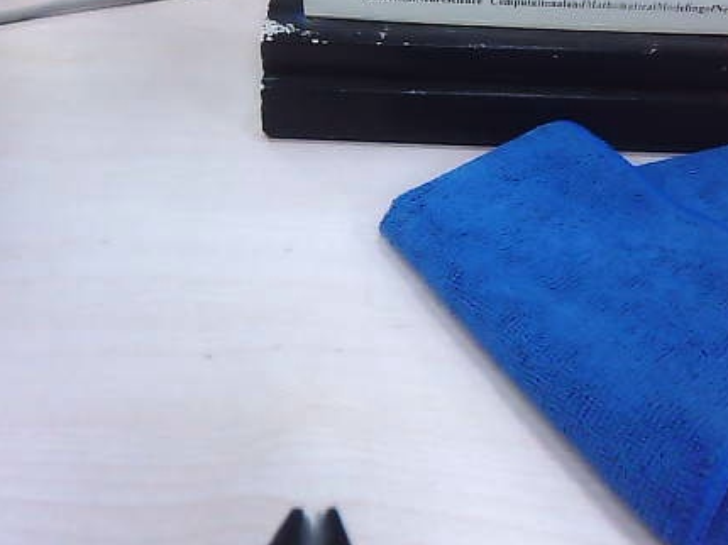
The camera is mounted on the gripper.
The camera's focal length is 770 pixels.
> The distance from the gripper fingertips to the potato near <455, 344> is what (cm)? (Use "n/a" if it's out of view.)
n/a
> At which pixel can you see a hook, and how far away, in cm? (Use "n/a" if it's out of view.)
n/a
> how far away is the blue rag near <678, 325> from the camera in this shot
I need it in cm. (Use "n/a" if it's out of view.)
27.2 cm
